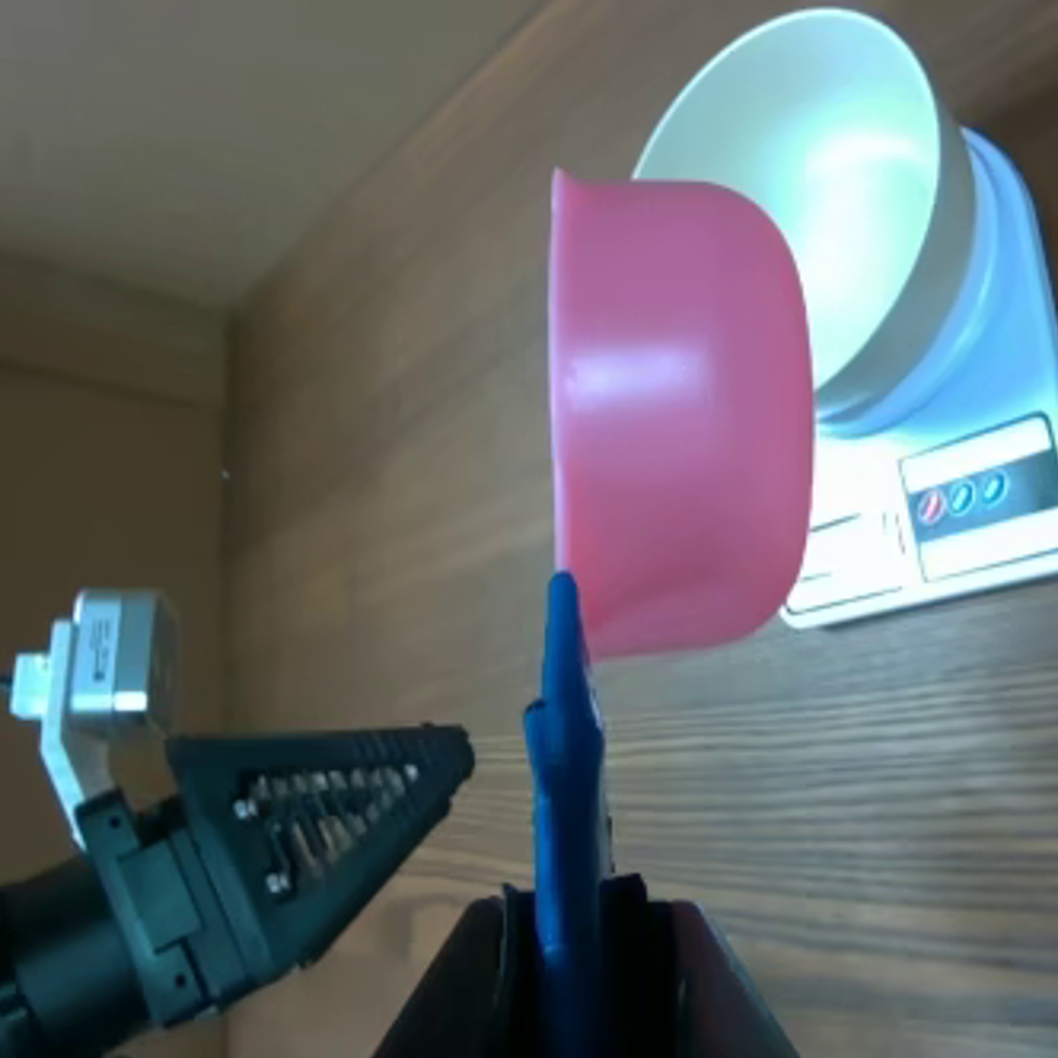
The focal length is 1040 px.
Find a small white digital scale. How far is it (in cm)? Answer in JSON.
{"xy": [954, 514], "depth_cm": 43.1}
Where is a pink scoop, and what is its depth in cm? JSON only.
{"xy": [677, 317], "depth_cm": 13.6}
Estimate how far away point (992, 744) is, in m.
0.43
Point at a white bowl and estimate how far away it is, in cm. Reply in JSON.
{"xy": [811, 125], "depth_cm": 45.1}
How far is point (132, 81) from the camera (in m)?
0.77
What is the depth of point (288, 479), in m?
0.96
